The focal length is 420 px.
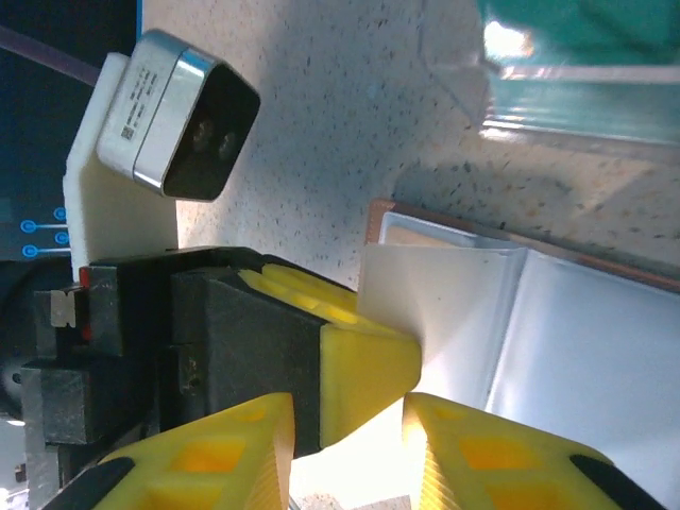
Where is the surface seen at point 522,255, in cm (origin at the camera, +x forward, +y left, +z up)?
(15.6, -6.8, 0.1)

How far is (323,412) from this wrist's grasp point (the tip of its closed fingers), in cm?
2.0

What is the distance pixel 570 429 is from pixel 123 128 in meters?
0.174

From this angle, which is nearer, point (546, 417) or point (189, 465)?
point (189, 465)

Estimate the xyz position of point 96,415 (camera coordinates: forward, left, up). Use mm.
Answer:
(100, 60, -38)

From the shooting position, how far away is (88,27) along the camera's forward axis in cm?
54.0

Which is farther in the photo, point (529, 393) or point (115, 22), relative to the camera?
point (115, 22)

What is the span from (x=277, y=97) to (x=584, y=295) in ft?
0.743

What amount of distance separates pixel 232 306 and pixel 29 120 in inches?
23.84

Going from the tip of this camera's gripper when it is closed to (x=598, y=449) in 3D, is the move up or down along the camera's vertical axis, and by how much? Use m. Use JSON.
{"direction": "down", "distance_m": 0.030}

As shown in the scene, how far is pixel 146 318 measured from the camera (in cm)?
11.4

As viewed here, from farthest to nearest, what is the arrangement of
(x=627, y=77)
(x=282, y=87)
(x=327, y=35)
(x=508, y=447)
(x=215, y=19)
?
(x=215, y=19) → (x=282, y=87) → (x=327, y=35) → (x=627, y=77) → (x=508, y=447)

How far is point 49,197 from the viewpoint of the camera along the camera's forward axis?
58.0cm

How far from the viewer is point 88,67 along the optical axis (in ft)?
0.508

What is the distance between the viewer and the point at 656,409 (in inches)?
4.98

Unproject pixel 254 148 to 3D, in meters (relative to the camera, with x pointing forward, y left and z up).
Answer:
(0.313, 0.065, 0.084)

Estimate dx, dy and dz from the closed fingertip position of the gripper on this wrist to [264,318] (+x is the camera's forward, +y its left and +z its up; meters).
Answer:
(0.019, 0.022, 0.019)

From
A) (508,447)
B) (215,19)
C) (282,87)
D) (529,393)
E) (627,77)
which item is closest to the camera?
(508,447)

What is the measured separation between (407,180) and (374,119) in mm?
40

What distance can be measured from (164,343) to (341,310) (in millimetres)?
53

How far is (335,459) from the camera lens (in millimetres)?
258

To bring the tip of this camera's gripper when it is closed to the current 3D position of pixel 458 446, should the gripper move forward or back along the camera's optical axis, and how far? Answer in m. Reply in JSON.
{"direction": "back", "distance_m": 0.026}

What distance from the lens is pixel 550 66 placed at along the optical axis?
0.398 feet

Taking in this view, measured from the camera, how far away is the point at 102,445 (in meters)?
0.109

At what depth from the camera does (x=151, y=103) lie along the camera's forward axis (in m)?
0.111

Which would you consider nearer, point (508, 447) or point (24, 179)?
point (508, 447)

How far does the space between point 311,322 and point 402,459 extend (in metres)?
0.140
